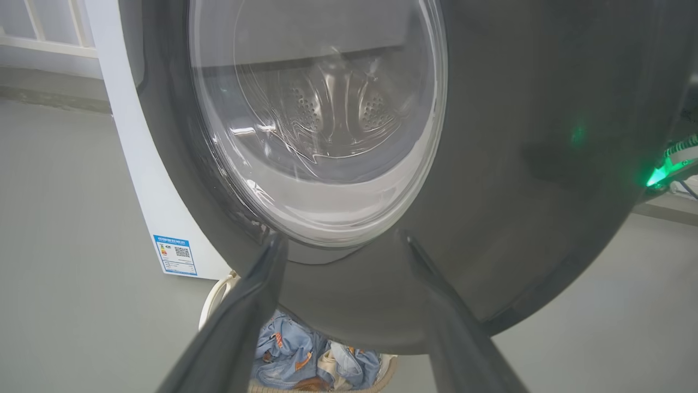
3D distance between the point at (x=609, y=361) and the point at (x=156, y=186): 102.7cm
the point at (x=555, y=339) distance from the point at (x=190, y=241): 84.3cm
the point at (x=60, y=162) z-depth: 81.1cm
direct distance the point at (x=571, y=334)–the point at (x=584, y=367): 8.0cm
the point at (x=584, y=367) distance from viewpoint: 57.6cm
